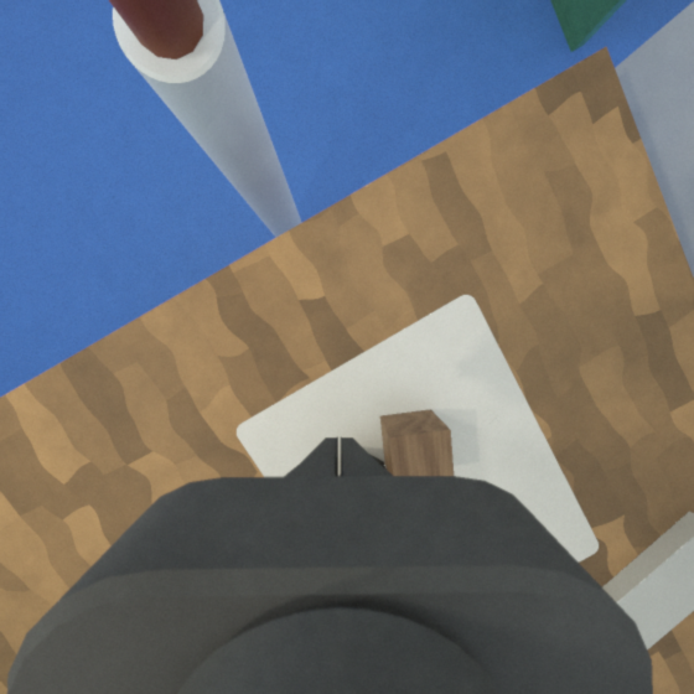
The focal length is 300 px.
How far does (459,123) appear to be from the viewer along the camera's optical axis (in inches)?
41.12

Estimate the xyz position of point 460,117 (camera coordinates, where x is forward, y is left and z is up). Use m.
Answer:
(1.042, -0.388, 0.786)

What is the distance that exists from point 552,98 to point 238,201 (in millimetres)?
982

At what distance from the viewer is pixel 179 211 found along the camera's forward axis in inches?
40.97

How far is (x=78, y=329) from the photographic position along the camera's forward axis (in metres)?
1.076

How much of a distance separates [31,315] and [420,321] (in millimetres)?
1399

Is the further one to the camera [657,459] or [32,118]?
[32,118]

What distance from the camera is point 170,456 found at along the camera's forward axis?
0.317 meters

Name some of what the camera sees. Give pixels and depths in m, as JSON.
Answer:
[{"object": "box", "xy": [658, 583], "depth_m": 0.341}, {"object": "cube", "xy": [417, 444], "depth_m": 0.268}]

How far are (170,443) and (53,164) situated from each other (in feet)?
4.127

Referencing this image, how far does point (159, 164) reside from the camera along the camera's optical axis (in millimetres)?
1019

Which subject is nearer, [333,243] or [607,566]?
[333,243]

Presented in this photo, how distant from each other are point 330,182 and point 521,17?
2.707 ft

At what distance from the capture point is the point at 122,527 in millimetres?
325

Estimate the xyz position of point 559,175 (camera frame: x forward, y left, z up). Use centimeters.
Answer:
(29.8, -20.8, 16.8)

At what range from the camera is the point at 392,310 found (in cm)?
30.8

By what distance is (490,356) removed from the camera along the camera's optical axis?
0.318 meters

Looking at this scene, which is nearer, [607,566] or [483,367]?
[483,367]
